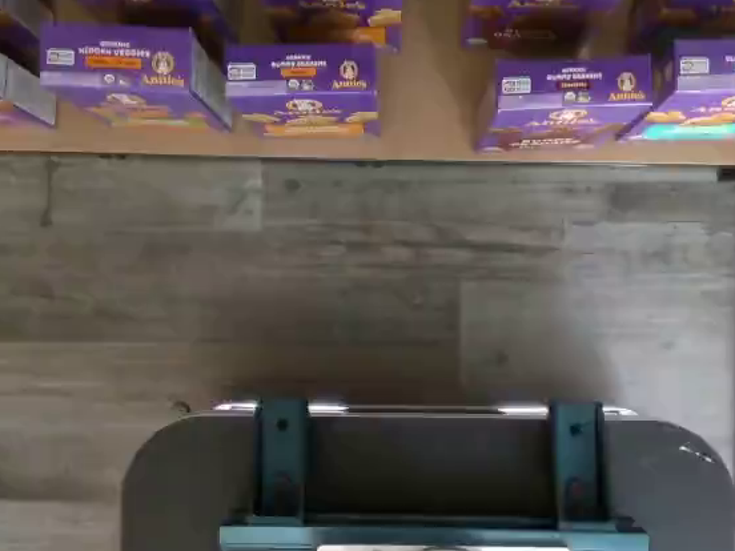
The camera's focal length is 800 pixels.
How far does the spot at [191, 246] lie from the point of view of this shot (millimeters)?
It's 1021 millimeters away.
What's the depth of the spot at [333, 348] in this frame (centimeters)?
About 101.4 centimeters from the camera.
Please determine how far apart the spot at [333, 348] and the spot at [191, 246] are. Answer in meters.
Approximately 0.222 meters.
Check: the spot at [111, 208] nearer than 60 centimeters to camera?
no
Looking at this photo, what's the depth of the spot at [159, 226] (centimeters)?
Roughly 102.2 centimeters.
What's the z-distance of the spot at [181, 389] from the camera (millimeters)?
1020 millimeters, roughly.
